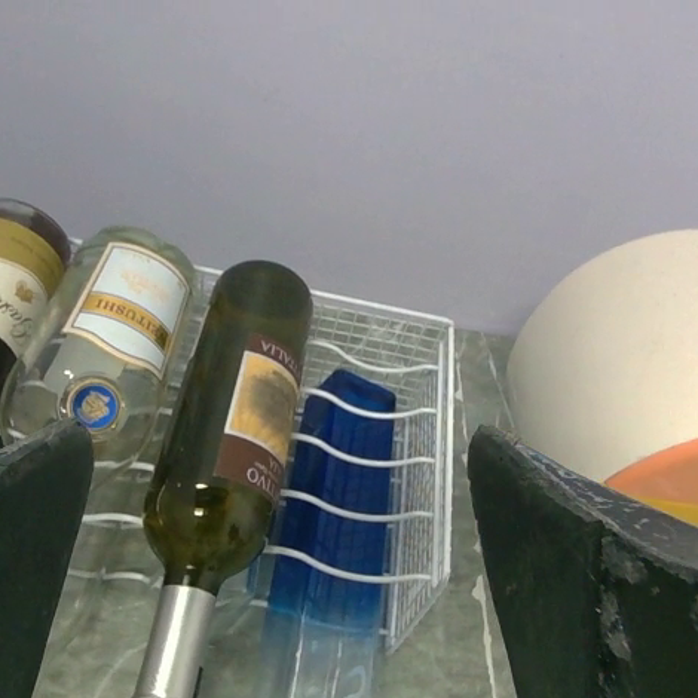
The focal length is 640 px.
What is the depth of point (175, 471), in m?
0.349
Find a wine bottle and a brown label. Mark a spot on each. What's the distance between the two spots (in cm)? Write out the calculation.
Wine bottle: pixel (211, 498), depth ≈ 33.9 cm
Brown label: pixel (265, 401), depth ≈ 37.7 cm
Gap in the image plane ≈ 5.5 cm
Depth gap = 37.7 - 33.9 = 3.8 cm
Total distance = √(gap in the image plane² + depth gap²) = √(5.5² + 3.8²) = 6.7 cm
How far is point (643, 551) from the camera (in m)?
0.077
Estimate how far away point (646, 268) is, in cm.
42.0
